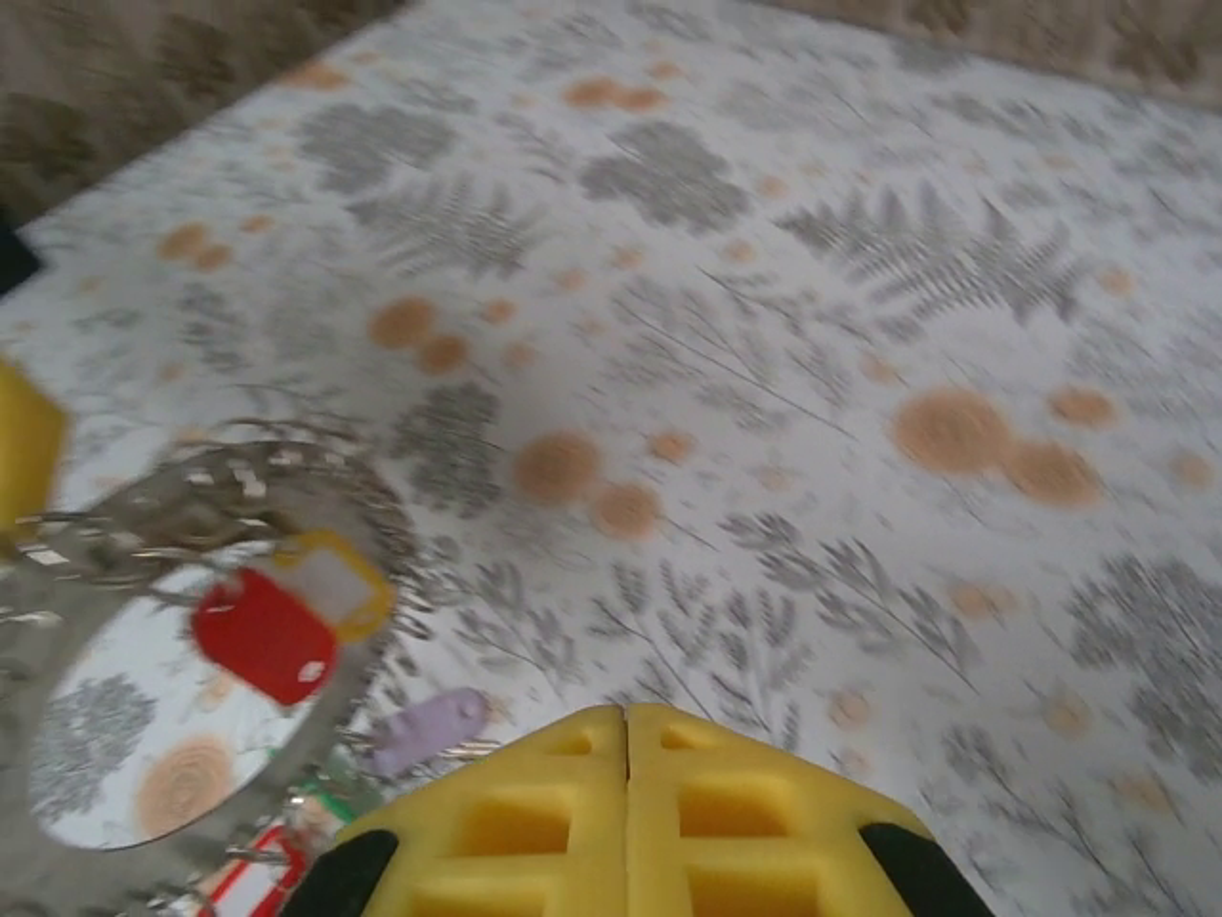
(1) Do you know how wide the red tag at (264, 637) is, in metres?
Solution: To grasp the red tag at (264, 637), the gripper must open about 0.023 metres.
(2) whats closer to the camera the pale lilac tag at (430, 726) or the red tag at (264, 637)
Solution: Between the pale lilac tag at (430, 726) and the red tag at (264, 637), the one that comes first in depth is the red tag.
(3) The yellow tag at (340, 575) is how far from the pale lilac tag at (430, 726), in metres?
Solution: The real-world distance between the pale lilac tag at (430, 726) and the yellow tag at (340, 575) is approximately 0.110 metres.
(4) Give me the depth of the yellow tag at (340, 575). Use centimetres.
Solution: Along the camera's viewing axis, the yellow tag at (340, 575) is 19.8 centimetres out.
